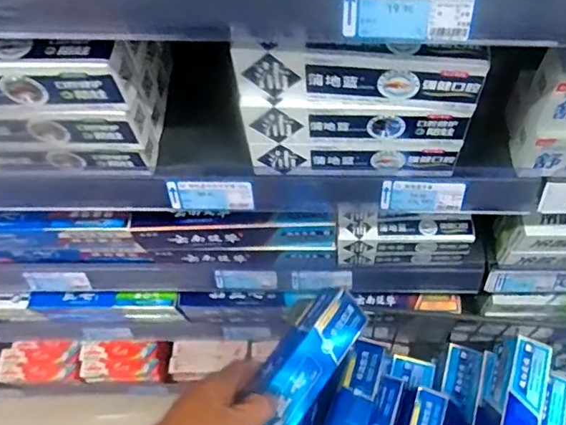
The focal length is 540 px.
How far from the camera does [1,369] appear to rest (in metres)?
1.137

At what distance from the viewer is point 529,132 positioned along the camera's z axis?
46.9 cm

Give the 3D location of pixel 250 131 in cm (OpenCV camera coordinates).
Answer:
(-2.7, -7.0, 47.5)

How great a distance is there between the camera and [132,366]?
3.665ft

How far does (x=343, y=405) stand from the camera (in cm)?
58.5

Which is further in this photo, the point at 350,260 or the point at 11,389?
the point at 11,389

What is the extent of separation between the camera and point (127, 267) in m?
0.759

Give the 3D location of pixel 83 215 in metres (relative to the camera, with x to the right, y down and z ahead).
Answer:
(-0.228, 0.004, 0.656)

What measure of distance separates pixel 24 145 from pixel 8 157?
0.035 metres

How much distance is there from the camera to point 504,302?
84.7 cm

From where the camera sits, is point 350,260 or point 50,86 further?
point 350,260

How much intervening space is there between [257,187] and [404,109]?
176 mm

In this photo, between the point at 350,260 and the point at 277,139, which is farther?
the point at 350,260

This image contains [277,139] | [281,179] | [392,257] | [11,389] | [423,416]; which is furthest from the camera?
[11,389]

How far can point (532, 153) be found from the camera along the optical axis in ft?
1.561

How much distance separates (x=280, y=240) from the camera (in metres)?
0.657

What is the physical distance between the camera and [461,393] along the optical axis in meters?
0.651

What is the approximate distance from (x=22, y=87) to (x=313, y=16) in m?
0.224

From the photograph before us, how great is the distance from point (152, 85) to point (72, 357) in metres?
0.806

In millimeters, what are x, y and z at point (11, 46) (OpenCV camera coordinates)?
(-193, -119, 419)

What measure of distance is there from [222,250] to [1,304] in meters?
0.435

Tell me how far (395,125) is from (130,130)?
0.221 metres

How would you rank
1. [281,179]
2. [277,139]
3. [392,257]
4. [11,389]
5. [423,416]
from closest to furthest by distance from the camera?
[277,139]
[281,179]
[423,416]
[392,257]
[11,389]
